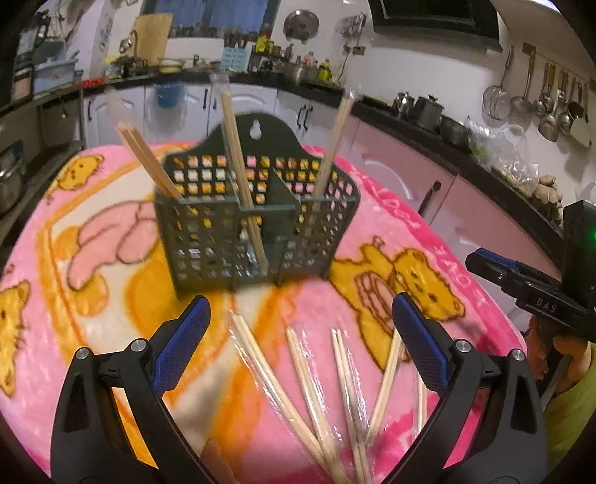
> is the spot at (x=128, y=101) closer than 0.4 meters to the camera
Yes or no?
no
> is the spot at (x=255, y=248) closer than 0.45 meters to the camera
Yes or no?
yes
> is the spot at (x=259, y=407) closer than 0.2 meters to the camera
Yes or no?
yes
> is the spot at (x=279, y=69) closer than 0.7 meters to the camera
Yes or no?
no
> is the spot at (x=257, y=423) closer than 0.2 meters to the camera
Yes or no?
yes
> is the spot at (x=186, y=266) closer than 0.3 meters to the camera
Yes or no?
yes
